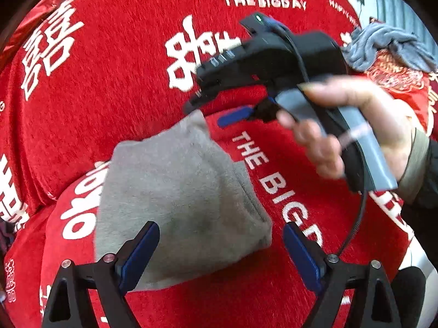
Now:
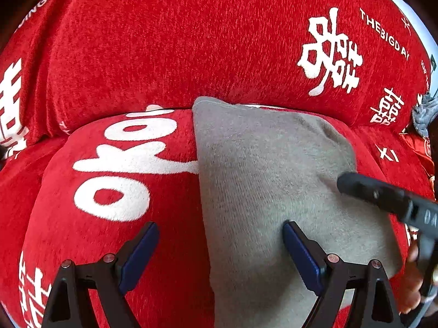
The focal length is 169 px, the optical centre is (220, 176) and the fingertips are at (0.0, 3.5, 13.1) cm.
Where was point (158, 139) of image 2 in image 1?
[101, 184]
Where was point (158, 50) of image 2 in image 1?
[81, 127]
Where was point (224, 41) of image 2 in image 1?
[113, 103]
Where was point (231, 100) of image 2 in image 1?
[141, 137]
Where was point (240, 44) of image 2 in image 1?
[123, 99]
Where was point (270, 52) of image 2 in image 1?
[144, 92]
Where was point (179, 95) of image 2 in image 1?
[107, 150]
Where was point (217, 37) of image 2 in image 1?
[108, 102]
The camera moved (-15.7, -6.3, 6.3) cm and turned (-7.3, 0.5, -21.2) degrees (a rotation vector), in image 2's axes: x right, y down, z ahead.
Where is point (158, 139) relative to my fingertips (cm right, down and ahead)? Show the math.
In image 1: (101, 184)
Lens distortion: too large to triangulate
Depth ≈ 23.4 cm
Right of the camera ≈ -9.3 cm
Down from the camera ≈ -5.4 cm
Offset = (right, down, depth) − fingertips = (-9.3, -5.4, 23.4) − (0.0, 3.5, 13.1) = (-9.3, -8.9, 10.3) cm
Between the fingers? no
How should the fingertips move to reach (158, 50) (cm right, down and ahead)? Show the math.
In image 1: (81, 127)
Lens distortion: too large to triangulate
Depth ≈ 18.2 cm
Right of the camera ≈ -9.0 cm
Down from the camera ≈ -18.3 cm
Offset = (right, down, depth) − fingertips = (-9.0, -18.3, 18.2) − (0.0, 3.5, 13.1) = (-9.0, -21.8, 5.1) cm
Between the fingers? no
